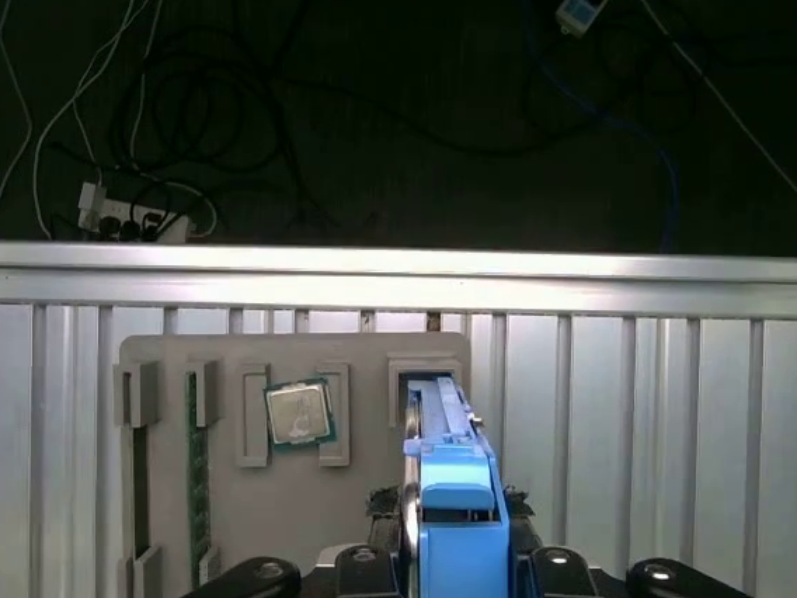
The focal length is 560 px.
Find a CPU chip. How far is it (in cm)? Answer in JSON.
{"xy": [298, 413], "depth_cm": 31.3}
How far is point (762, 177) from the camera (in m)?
1.156
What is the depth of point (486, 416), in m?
0.334
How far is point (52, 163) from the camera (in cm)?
115.4
